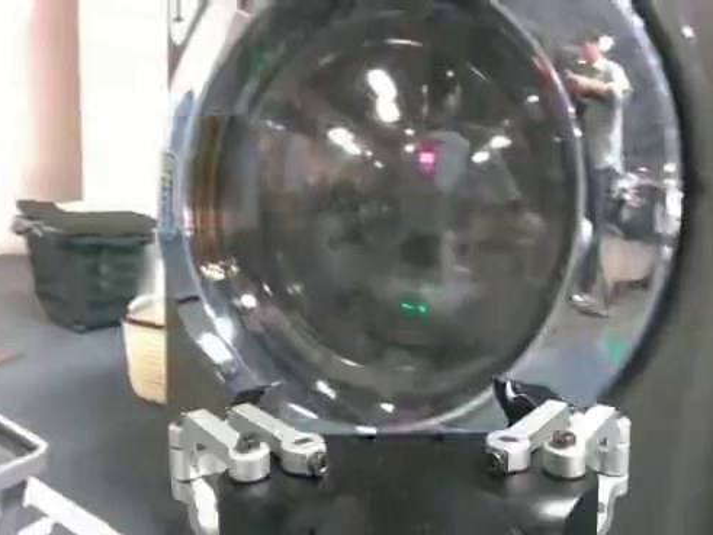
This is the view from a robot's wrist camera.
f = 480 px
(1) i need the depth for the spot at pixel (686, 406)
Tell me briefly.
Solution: 37.1 cm.
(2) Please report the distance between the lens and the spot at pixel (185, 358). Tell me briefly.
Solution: Around 68.7 cm.
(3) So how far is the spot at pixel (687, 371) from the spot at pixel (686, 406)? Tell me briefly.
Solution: Estimated: 2.9 cm.
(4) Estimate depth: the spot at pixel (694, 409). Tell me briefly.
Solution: Approximately 37.0 cm.
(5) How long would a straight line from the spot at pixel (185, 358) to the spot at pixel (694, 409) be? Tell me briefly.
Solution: ~60.3 cm
